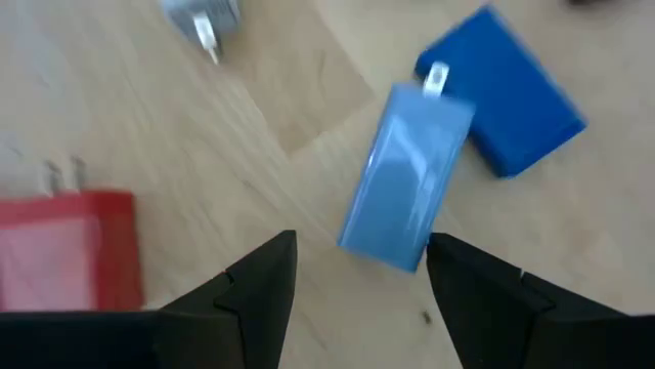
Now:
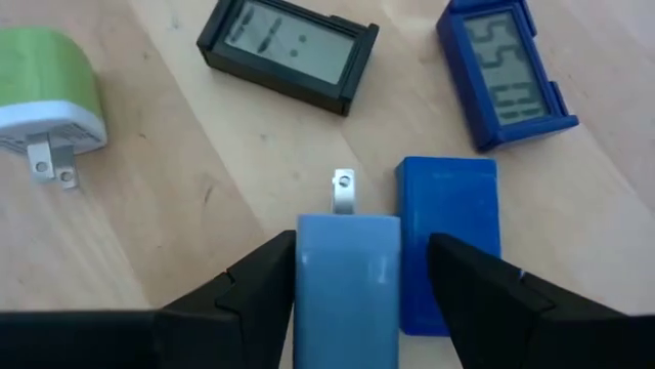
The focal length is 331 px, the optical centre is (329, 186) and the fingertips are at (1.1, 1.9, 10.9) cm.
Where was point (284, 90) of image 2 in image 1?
out of view
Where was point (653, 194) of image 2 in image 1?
out of view
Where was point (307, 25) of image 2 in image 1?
out of view
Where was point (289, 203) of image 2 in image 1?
[391, 71]
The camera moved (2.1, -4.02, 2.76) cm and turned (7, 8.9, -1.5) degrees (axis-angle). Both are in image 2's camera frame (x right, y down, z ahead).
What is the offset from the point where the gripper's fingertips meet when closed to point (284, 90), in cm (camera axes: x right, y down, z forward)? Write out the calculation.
Match in image 1: out of view, so can't triangulate
Depth by eye ~ 12.8 cm
Right of the camera = (x - centre x) * depth / focal length = (284 - 329) * 12.8 / 331 = -1.7 cm
Down from the camera = (y - centre y) * depth / focal length = (90 - 186) * 12.8 / 331 = -3.7 cm
Offset = (right, down, depth) - fingertips = (-1.7, -3.7, 12.8) - (1.1, 1.9, 10.9) = (-2.8, -5.6, 1.9) cm
Between the fingers? no
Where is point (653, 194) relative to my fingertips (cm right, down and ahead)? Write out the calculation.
Match in image 1: out of view, so can't triangulate
Depth by eye ~ 13.5 cm
Right of the camera ~ 13.4 cm
Down from the camera ~ 0.3 cm
Offset = (right, down, depth) - fingertips = (13.4, 0.3, 13.5) - (1.1, 1.9, 10.9) = (12.3, -1.6, 2.6) cm
Between the fingers? no
